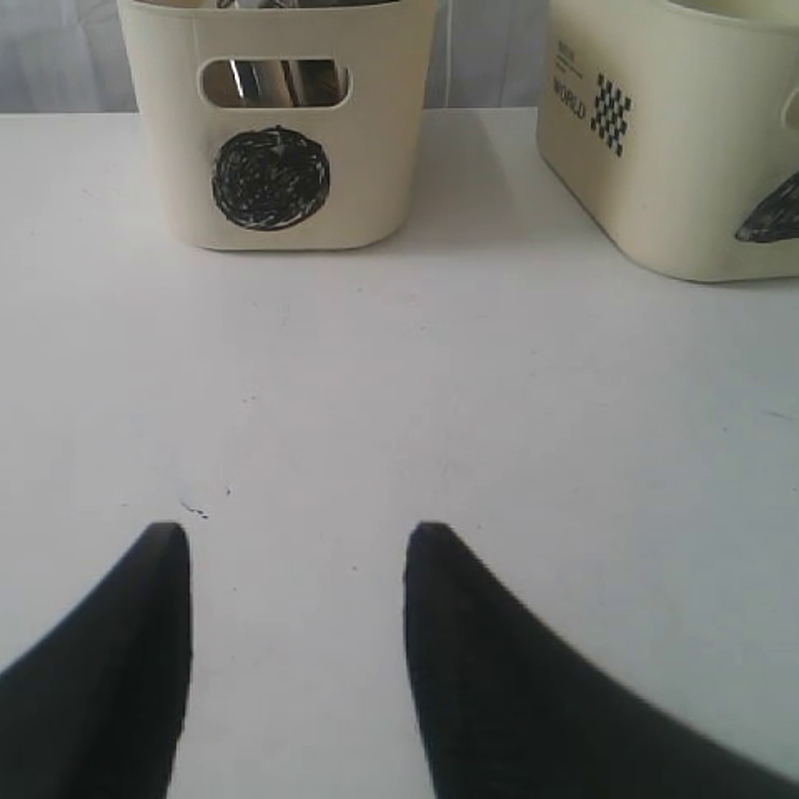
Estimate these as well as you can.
* **the triangle bin seen at column 689, row 150 left/right from fingers:** Right by 20.1 cm.
* **TCP to the triangle bin seen at column 689, row 150 along tool axis:** 32.6 cm.
* **the circle bin seen at column 277, row 125 fingertip range:** 35.7 cm.
* **the triangle bin seen at column 689, row 150 up/down from approach axis (gripper frame):** Up by 2.6 cm.
